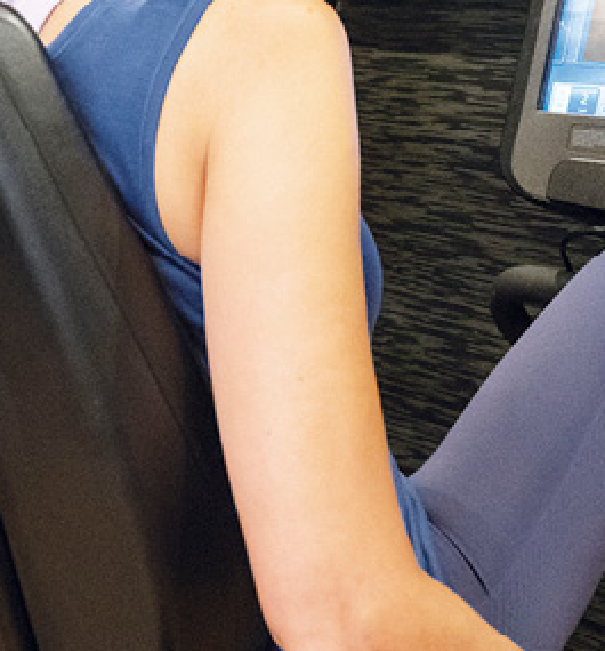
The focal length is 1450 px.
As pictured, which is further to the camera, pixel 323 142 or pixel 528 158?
pixel 528 158

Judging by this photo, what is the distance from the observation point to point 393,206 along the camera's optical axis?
309 centimetres

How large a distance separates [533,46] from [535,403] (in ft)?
2.46

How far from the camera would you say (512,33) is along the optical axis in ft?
9.19

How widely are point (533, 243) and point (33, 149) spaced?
2070 millimetres

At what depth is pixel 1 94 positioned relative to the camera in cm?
83

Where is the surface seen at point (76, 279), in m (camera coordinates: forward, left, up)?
(0.84, 0.13, 0.03)

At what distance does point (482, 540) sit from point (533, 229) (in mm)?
1809

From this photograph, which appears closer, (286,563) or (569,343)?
(286,563)

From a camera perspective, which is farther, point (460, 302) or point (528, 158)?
point (460, 302)

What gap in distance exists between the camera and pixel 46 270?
0.84 meters

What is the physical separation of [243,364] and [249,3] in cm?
22

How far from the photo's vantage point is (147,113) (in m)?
0.88

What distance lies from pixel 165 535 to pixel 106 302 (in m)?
0.15

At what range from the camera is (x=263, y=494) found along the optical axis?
0.83m

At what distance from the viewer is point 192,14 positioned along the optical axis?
88cm

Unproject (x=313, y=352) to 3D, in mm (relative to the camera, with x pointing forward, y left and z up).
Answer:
(816, -6, -15)

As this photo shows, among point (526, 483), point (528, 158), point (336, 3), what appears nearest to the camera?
point (526, 483)

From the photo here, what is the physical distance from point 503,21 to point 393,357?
77 cm

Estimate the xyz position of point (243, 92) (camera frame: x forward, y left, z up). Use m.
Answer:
(0.84, 0.03, 0.14)

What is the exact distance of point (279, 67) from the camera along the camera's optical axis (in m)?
0.83

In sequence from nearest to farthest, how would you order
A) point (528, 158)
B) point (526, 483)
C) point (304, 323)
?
point (304, 323), point (526, 483), point (528, 158)

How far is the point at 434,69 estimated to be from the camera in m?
2.96
